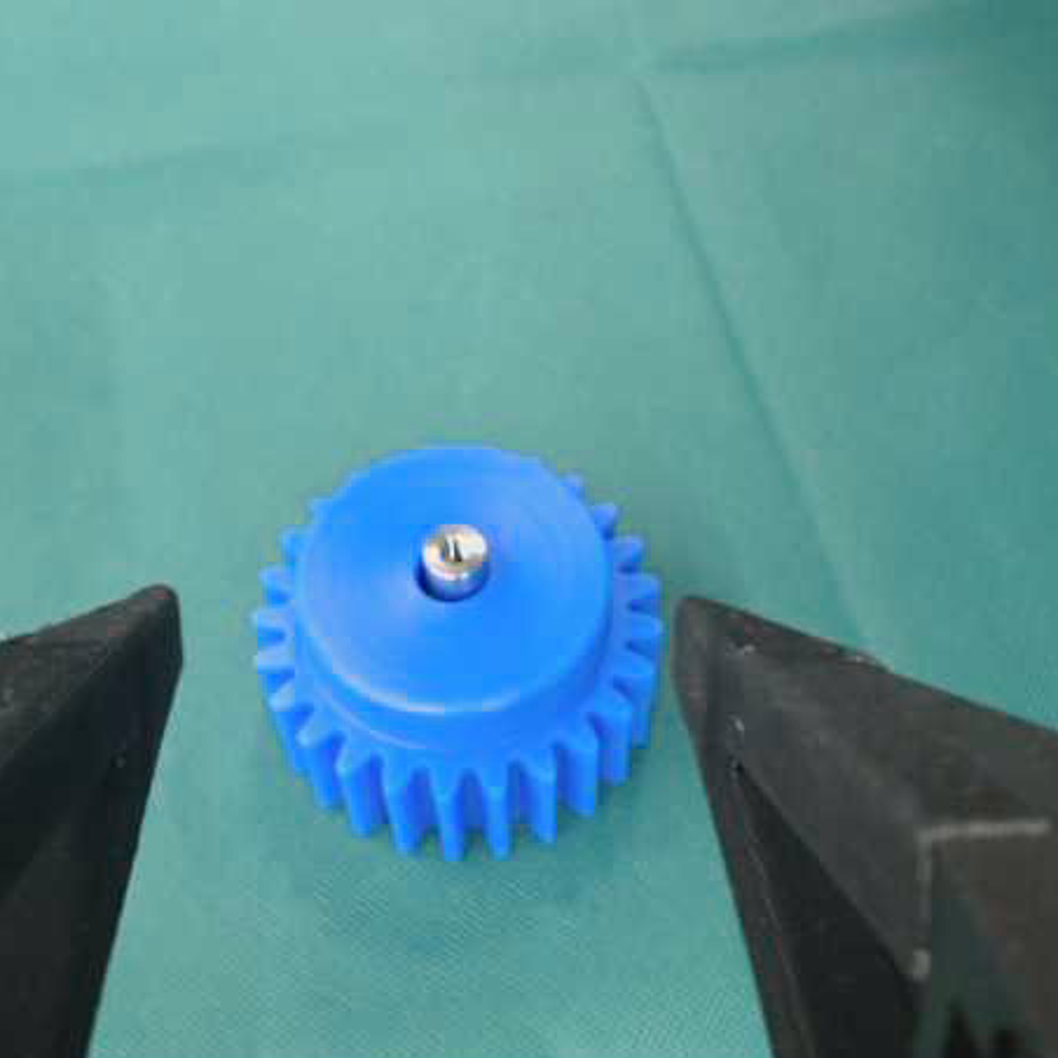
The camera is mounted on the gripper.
the pin at pixel (450, 560)_width: 1.3 centimeters.
viewer distance to the pin at pixel (450, 560): 27.7 centimeters.
distance camera to the gear at pixel (457, 644): 27.3 centimeters.
